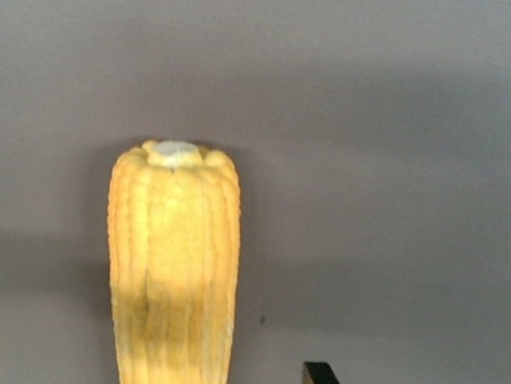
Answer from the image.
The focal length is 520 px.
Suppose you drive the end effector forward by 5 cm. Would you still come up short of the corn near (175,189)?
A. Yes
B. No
B
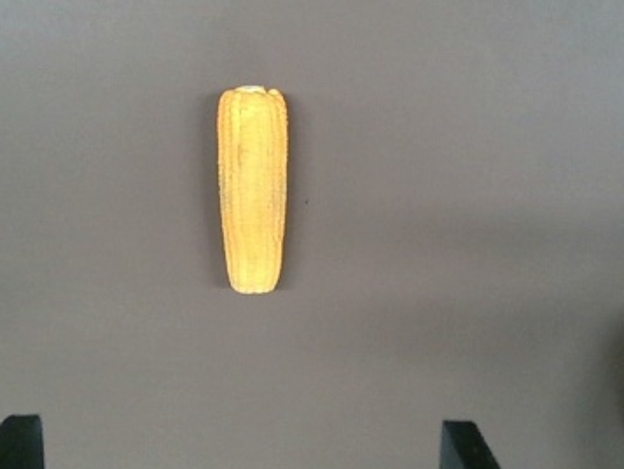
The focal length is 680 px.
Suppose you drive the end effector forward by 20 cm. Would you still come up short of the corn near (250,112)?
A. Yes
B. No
A
